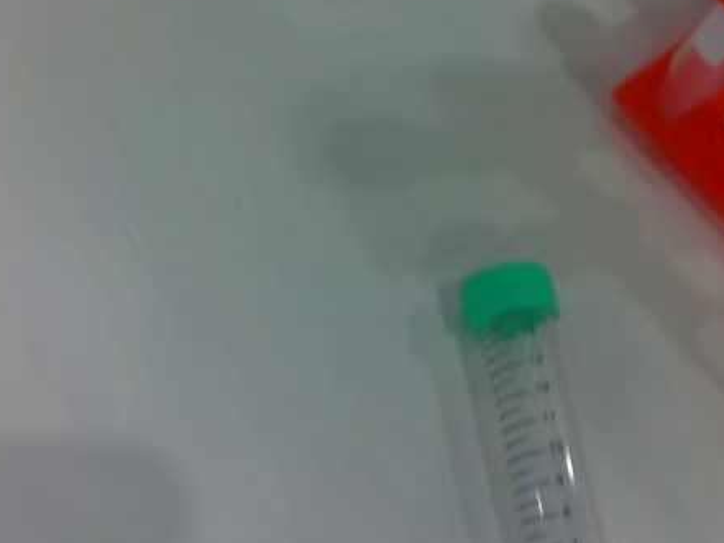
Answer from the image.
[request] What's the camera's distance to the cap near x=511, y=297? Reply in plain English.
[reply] The camera is 21.0 centimeters from the cap near x=511, y=297.
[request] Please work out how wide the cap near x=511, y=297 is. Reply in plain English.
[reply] 2.0 centimeters, roughly.
